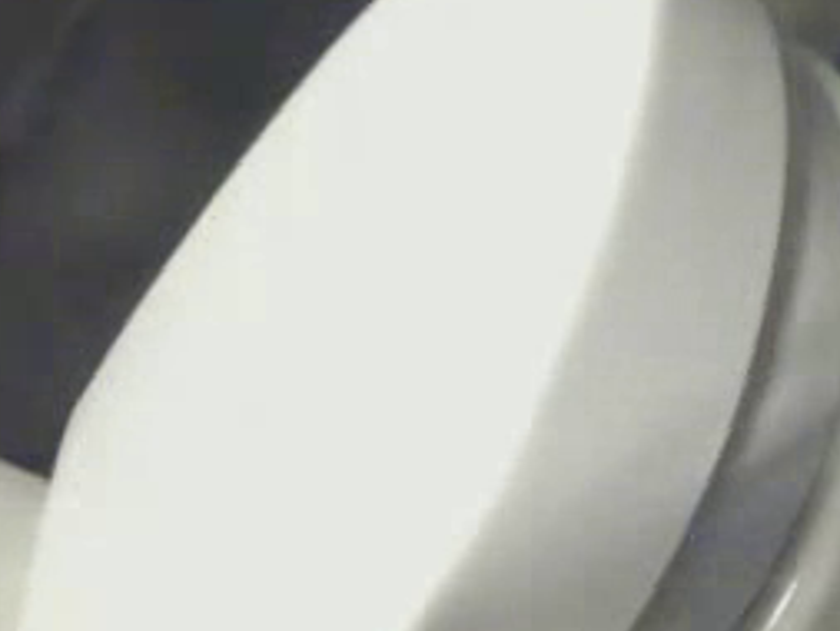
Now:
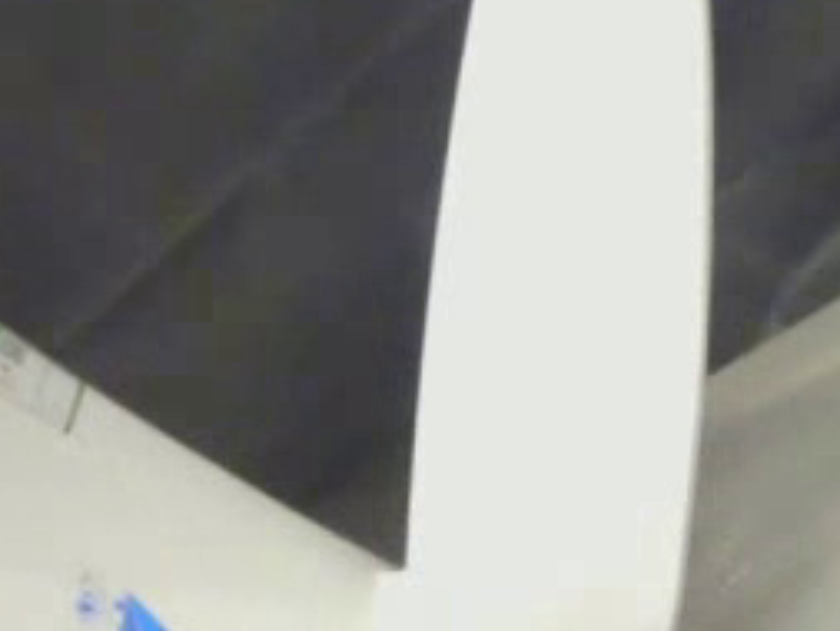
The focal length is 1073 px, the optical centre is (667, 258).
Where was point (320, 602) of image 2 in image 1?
out of view
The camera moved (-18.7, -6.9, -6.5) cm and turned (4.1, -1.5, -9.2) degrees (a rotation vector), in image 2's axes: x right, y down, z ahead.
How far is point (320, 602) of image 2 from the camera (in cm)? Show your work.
Same point in image 1: out of view, so can't triangulate
Estimated depth ≈ 53.5 cm
